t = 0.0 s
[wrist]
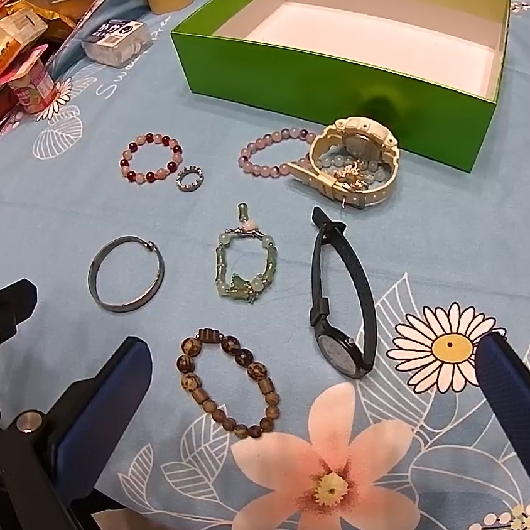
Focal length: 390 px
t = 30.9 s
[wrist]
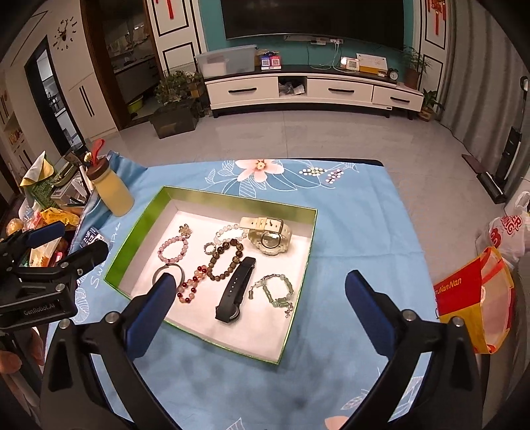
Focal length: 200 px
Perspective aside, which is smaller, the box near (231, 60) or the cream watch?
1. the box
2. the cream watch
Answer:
2. the cream watch
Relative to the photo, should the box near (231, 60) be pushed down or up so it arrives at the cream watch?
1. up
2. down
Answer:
2. down
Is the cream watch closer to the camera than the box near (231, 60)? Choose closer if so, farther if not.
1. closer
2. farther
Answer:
1. closer
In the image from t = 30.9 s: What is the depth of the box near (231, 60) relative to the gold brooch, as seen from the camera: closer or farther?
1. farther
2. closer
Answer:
1. farther
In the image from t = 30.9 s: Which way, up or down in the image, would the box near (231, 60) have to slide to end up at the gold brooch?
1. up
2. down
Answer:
2. down
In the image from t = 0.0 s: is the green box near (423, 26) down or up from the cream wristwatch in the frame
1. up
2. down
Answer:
1. up
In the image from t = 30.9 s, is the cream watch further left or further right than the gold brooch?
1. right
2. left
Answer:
1. right
